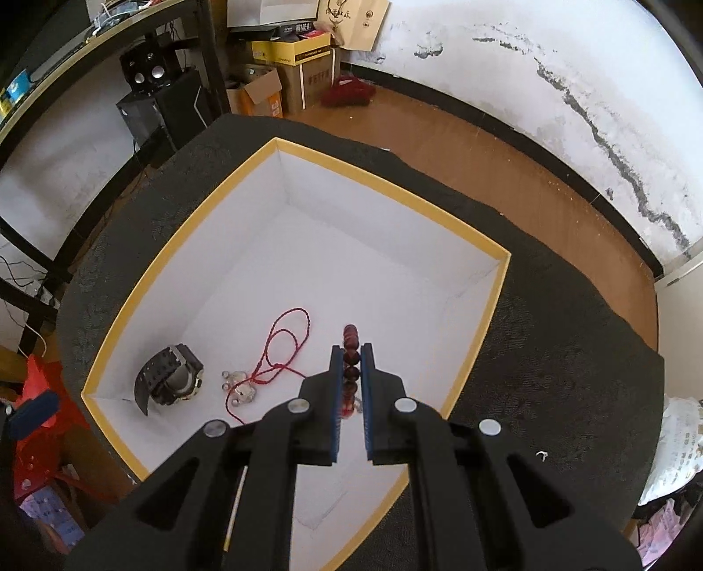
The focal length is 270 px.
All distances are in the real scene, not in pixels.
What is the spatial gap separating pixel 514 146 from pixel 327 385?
155.8 centimetres

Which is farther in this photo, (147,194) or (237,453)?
(147,194)

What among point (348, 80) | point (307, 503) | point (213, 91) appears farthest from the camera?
point (348, 80)

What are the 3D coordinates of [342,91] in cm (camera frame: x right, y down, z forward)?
(-5.3, -95.8, 105.8)

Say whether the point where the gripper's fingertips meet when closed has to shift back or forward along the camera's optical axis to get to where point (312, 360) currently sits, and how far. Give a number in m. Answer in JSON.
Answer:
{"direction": "forward", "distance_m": 0.128}

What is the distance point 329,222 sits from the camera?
0.308m

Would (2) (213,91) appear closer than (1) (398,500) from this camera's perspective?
No

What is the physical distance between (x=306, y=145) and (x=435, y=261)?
279 millimetres

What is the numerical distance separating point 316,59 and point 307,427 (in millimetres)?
1333

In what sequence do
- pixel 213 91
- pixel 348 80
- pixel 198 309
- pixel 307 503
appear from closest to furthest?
pixel 307 503 → pixel 198 309 → pixel 213 91 → pixel 348 80

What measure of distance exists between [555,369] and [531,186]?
1130mm

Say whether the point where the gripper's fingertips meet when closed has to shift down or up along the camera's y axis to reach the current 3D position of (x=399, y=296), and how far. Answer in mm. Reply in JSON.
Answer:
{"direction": "up", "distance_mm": 27}

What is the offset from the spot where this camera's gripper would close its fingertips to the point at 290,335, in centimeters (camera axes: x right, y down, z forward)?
(-6.5, 1.1, 13.5)

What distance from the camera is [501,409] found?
0.813ft

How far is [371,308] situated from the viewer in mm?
279

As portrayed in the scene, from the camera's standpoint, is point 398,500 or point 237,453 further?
point 398,500

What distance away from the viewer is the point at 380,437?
0.232ft

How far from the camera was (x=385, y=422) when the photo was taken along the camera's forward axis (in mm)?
75

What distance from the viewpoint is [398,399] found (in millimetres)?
82

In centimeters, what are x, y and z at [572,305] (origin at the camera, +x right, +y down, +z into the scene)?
(32.6, 2.7, 30.2)

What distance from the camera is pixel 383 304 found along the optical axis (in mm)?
281

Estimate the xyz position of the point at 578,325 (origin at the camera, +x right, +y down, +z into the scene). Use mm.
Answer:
(332, 55, 291)

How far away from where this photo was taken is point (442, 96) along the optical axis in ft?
3.611

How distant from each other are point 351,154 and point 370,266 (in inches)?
7.77

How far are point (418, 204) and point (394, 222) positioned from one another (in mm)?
40

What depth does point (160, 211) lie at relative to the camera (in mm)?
315

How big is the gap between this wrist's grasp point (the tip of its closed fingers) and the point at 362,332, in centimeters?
14.1
